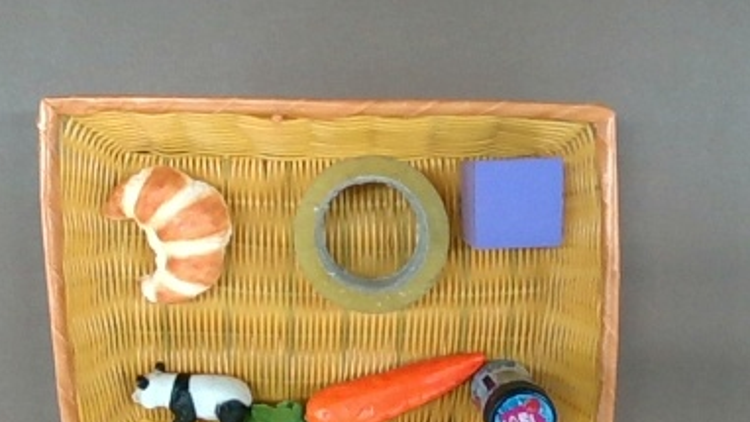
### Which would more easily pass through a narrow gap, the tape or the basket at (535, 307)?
the tape

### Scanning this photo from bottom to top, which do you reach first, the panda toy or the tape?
the panda toy

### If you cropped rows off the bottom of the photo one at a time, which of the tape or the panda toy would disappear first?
the panda toy

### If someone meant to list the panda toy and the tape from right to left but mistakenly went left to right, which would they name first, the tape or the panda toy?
the panda toy

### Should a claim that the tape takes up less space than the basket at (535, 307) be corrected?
no

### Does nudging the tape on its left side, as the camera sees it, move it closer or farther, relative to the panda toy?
farther

